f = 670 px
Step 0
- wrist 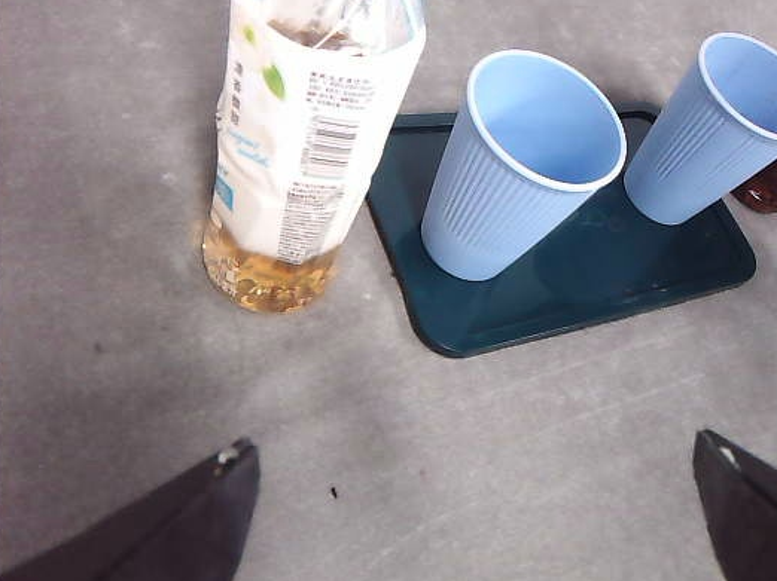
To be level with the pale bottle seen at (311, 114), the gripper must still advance 12.2 cm.
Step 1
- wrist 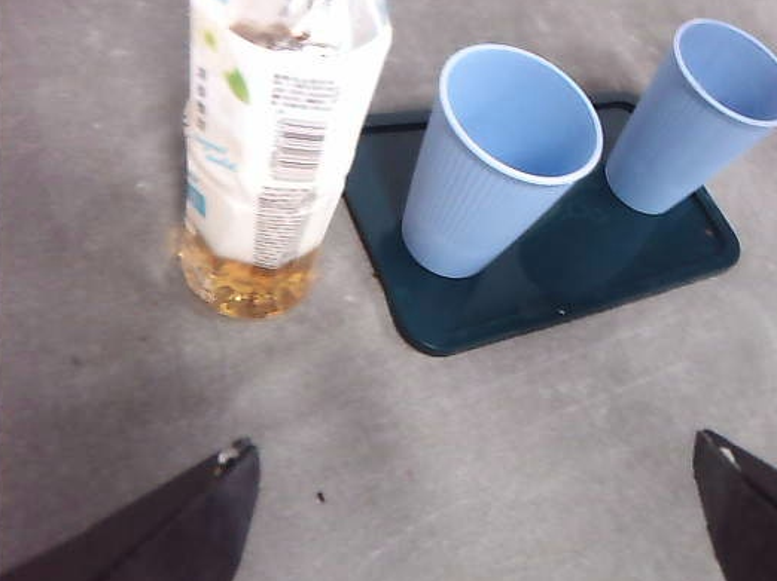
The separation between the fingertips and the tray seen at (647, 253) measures 35.0 cm.
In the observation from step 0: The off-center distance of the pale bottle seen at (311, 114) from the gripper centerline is 5.5 cm to the left.
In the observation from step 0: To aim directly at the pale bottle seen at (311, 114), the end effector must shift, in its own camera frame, up.
